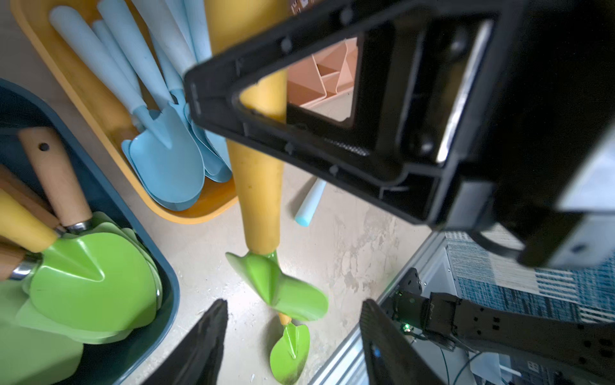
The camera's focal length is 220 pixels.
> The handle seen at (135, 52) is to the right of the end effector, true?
No
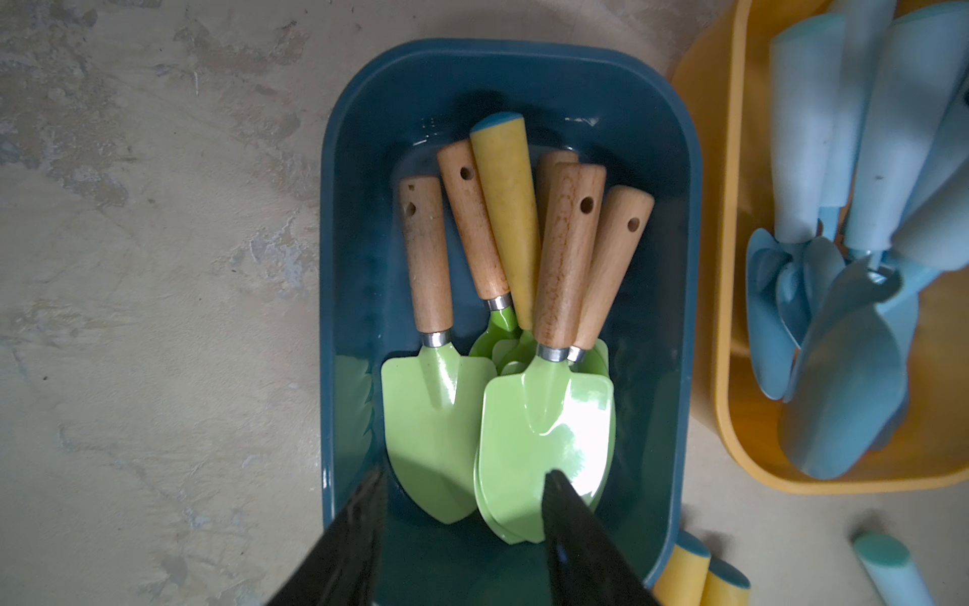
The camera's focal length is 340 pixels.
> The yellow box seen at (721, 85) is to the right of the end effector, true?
Yes
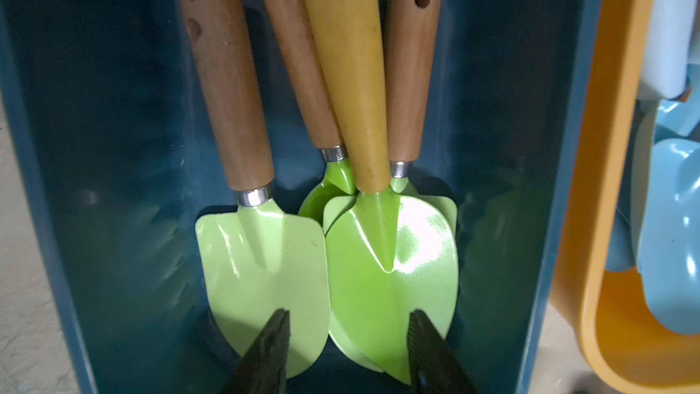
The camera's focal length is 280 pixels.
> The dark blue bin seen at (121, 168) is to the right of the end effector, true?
No
